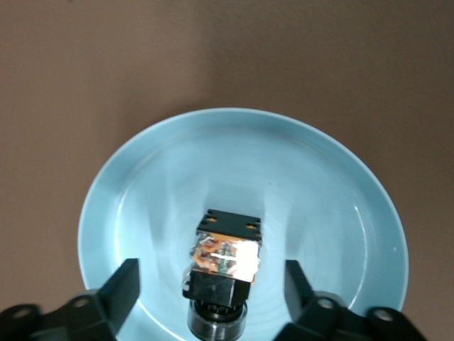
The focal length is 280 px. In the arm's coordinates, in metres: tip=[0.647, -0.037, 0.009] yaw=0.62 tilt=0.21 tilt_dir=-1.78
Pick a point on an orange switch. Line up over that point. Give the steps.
Orange switch: pixel (223, 259)
Going straight down, the gripper lands at: (211, 277)
Error right in the picture ≈ 0.011 m
Error up in the picture ≈ 0.024 m
Picture right, in the arm's axes = (cos(yaw), sin(yaw)) = (cos(0.62), sin(0.62)) = (0.814, 0.581)
Picture up, in the arm's axes = (-sin(yaw), cos(yaw)) = (-0.581, 0.814)
Move = error right · picture right + error up · picture up = 0.011 · (0.814, 0.581) + 0.024 · (-0.581, 0.814) = (-0.005, 0.026) m
Target = tip + move = (0.647, -0.037) + (-0.005, 0.026) = (0.642, -0.011) m
Length of the move = √((-0.005)² + 0.026²) = 0.026 m
Lined up already (within 0.02 m)? 0.026 ≥ 0.02, so no
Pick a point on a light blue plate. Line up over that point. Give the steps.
Light blue plate: pixel (241, 163)
Going straight down, the gripper lands at: (211, 277)
Error right in the picture ≈ 0.019 m
Error up in the picture ≈ 0.069 m
Picture right, in the arm's axes = (cos(yaw), sin(yaw)) = (cos(0.62), sin(0.62)) = (0.814, 0.581)
Picture up, in the arm's axes = (-sin(yaw), cos(yaw)) = (-0.581, 0.814)
Move = error right · picture right + error up · picture up = 0.019 · (0.814, 0.581) + 0.069 · (-0.581, 0.814) = (-0.025, 0.067) m
Target = tip + move = (0.647, -0.037) + (-0.025, 0.067) = (0.622, 0.030) m
Length of the move = √((-0.025)² + 0.067²) = 0.072 m
Lined up already (within 0.02 m)? 0.072 ≥ 0.02, so no
